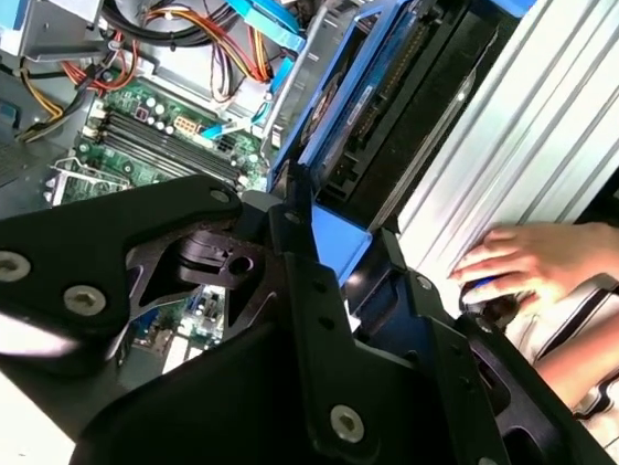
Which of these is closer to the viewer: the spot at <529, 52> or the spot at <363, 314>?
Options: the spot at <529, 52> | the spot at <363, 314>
the spot at <363, 314>
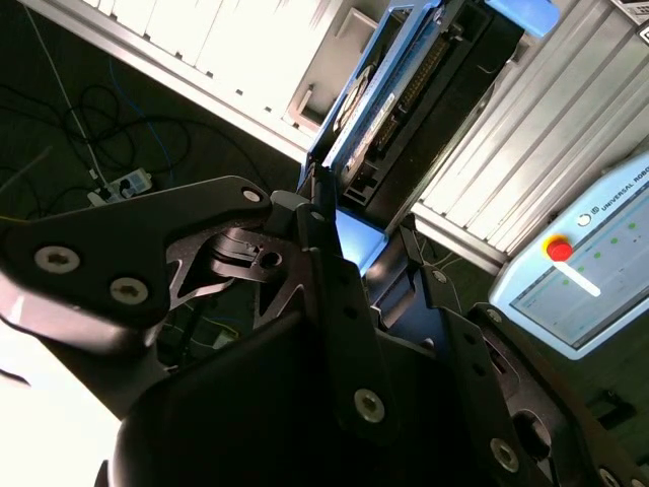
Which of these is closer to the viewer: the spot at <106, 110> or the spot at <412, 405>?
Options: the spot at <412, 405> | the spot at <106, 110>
the spot at <412, 405>
